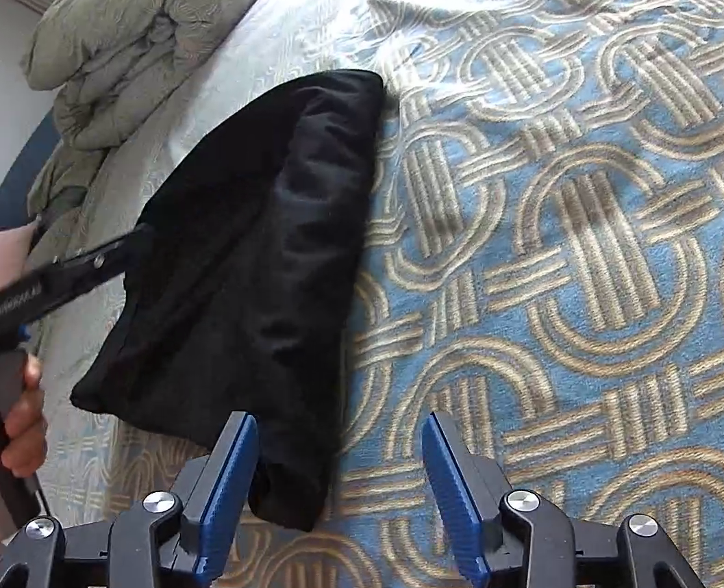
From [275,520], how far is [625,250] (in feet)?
0.53

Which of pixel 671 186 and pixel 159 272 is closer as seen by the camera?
pixel 671 186

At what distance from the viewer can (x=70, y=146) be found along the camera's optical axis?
0.95 m

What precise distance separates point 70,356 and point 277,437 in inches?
22.47

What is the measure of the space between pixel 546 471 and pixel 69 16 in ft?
3.67

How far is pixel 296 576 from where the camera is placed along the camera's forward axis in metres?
0.14

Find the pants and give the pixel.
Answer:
(243, 270)

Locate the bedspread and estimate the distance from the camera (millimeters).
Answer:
[613, 243], 127 millimeters

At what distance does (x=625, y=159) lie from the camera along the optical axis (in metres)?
0.13

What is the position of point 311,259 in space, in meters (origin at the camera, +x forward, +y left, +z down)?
(0.179, 0.021, -0.015)

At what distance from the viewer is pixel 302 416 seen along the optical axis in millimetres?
151

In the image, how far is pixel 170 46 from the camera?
2.375 ft

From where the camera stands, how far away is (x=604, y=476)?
0.323 feet

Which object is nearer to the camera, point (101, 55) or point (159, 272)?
point (159, 272)

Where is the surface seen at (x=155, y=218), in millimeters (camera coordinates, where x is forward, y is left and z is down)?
(299, 161, -61)

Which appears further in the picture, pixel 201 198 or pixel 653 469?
pixel 201 198

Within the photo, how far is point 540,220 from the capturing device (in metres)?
0.15

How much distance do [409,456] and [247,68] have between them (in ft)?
1.78

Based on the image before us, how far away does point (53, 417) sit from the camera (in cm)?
48.9
